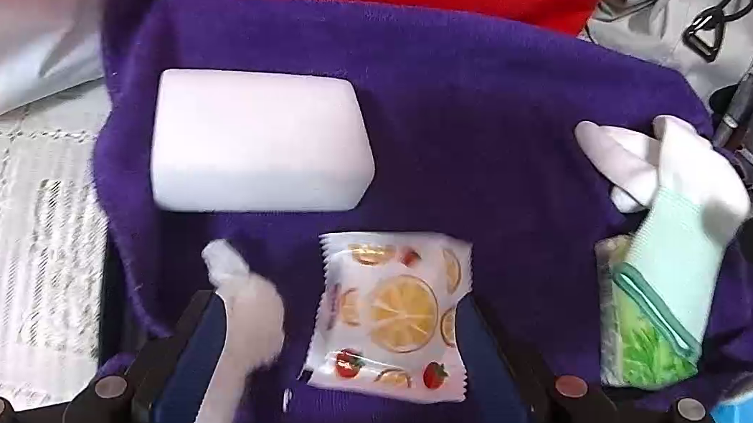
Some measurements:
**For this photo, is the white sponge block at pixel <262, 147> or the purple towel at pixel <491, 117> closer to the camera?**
The white sponge block

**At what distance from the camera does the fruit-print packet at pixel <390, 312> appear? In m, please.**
~0.171 m

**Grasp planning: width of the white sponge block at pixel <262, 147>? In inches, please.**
~2.2 in

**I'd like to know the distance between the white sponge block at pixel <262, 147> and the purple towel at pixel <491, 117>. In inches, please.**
~5.1 in

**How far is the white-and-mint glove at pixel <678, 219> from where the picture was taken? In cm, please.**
~16.9 cm

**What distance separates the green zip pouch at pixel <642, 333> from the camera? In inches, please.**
~6.5 in

